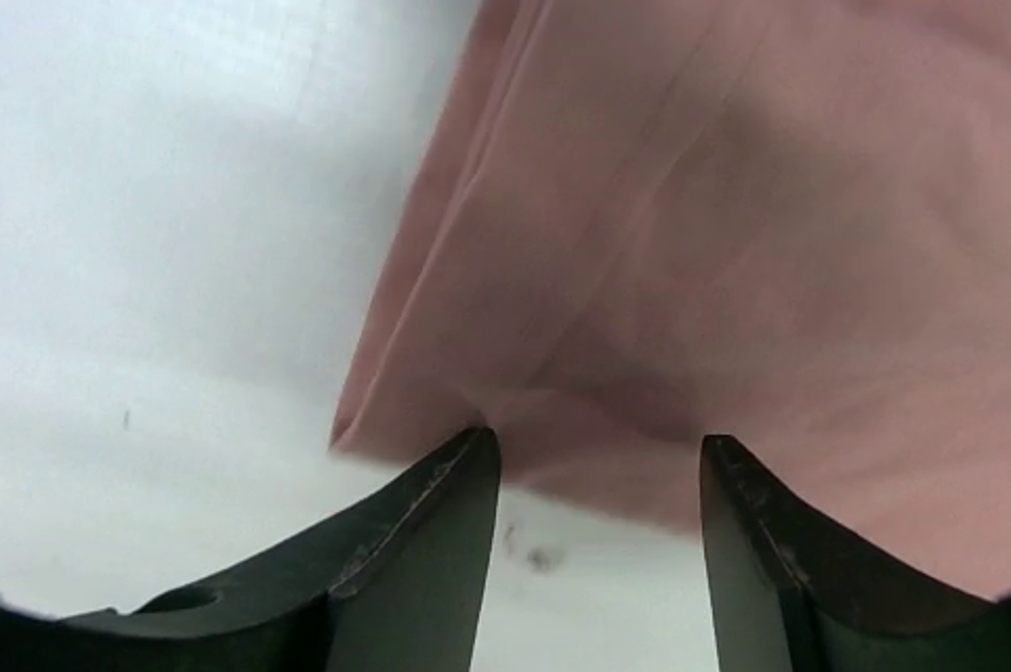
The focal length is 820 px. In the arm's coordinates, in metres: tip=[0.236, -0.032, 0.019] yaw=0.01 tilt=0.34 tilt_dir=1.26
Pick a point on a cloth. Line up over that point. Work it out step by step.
Cloth: pixel (873, 158)
Where the gripper would land: (596, 426)
Gap right in the image: about 0.045 m
Gap up in the image: about 0.052 m
Image right, in the arm's axes = (cos(yaw), sin(yaw)) = (cos(0.01), sin(0.01)) = (1.000, 0.010)
Image up, in the arm's axes = (-sin(yaw), cos(yaw)) = (-0.010, 1.000)
Move = gap right * image right + gap up * image up = 0.045 * (1.000, 0.010) + 0.052 * (-0.010, 1.000) = (0.044, 0.052) m
New position = tip + move = (0.236, -0.032) + (0.044, 0.052) = (0.280, 0.020) m
Distance to move = sqrt(0.044^2 + 0.052^2) = 0.068 m
Lined up already (within 0.02 m)? 0.068 >= 0.02, so no
